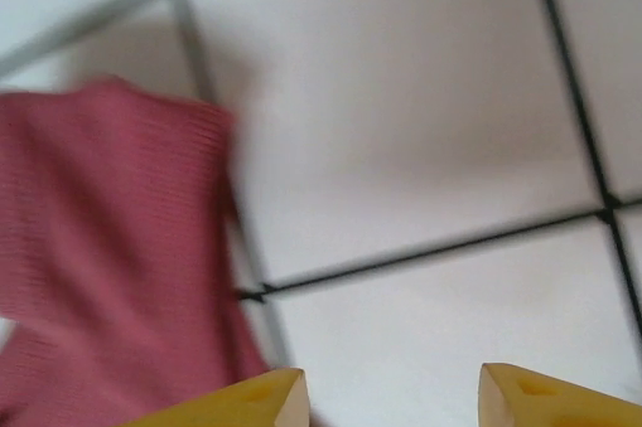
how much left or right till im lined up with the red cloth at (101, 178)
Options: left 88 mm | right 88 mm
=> left 88 mm
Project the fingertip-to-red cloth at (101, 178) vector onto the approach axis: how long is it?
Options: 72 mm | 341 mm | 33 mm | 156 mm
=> 72 mm
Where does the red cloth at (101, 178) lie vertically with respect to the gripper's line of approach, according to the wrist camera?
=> up 13 mm
